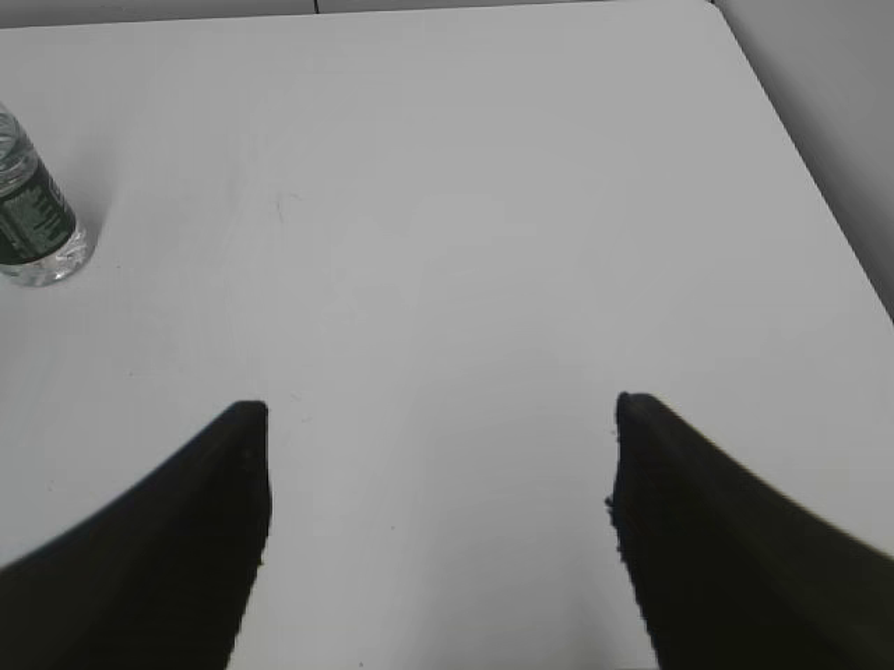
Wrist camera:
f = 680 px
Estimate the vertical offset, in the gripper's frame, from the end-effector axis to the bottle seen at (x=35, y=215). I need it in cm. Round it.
Down: 4 centimeters.
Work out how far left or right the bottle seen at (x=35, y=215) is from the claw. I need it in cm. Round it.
Left: 23 centimeters.
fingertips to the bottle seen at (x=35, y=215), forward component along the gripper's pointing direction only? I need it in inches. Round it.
About 12 inches.
